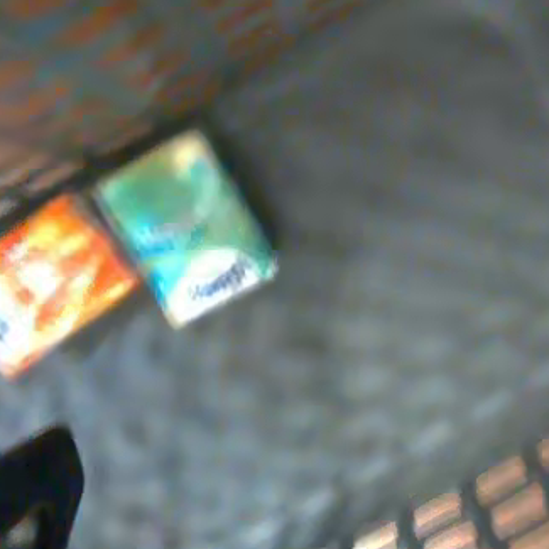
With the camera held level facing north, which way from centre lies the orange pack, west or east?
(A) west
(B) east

(A) west

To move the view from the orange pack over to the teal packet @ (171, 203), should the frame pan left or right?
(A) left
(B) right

(B) right

